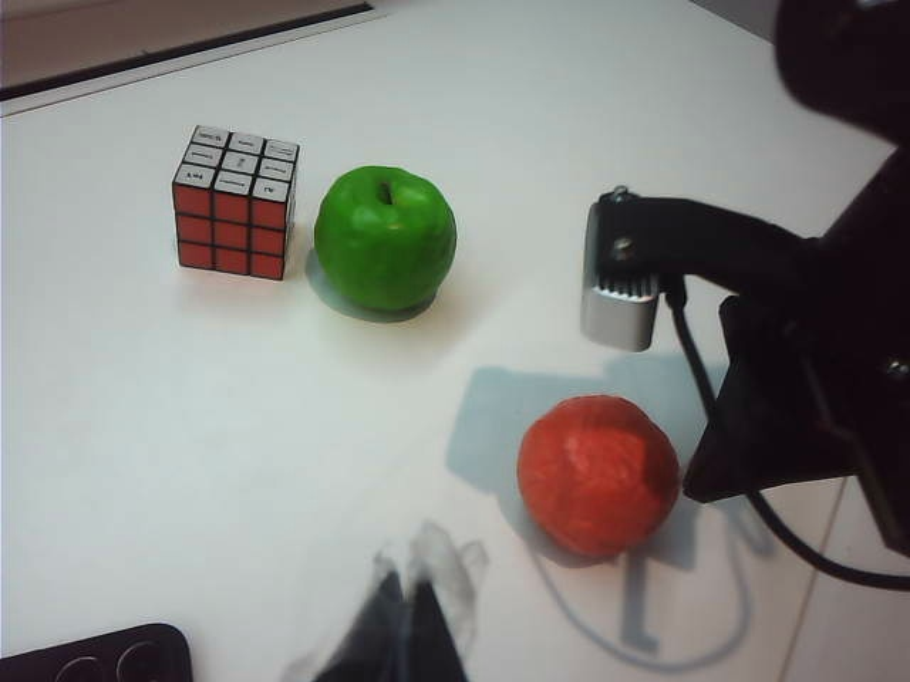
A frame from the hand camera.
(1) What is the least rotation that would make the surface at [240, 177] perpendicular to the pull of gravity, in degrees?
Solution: 0
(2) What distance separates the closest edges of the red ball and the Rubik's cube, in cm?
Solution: 16.9
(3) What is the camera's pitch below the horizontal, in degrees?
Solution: 46
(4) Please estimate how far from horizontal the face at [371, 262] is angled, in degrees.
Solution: 77
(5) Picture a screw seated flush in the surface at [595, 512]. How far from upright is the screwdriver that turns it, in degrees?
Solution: 66
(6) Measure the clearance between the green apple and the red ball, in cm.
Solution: 10.6
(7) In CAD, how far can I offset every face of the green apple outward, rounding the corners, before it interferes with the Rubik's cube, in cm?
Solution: 1.2
